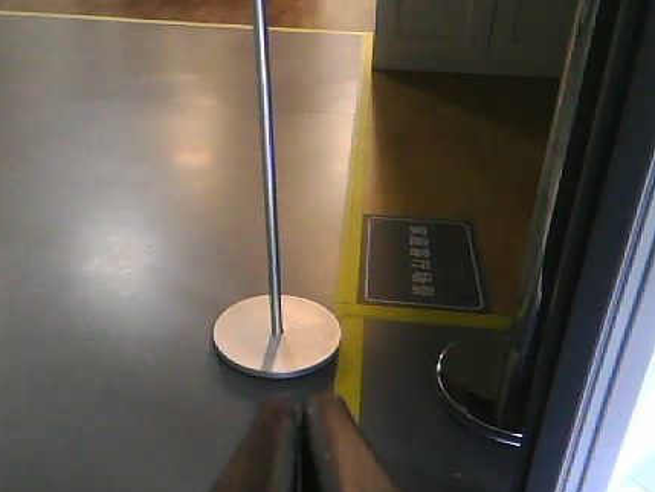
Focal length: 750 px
Operator: Estimate depth: the spot at pixel <478, 5>.
Robot: about 319 cm
Operator: In terms of distance from the camera, does the spot at pixel <202, 425> exceed the spot at pixel <431, 191>?
Robot: no
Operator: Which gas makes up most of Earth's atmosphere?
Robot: Nitrogen
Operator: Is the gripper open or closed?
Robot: Closed or nearly closed
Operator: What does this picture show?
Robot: A robot's view of an indoor grey floor with yellow lines, a metal pole on a round base, and a dark rectangular sign with Chinese characters lying on a brown floor area.
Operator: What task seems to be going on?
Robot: No clear task can be seen
Operator: Can you tell how far the spot at pixel <238, 318> is from the camera?
Robot: about 162 cm
Operator: Along the viewing direction, how far away is the floor sign seen at <422, 265>?
Robot: about 191 cm
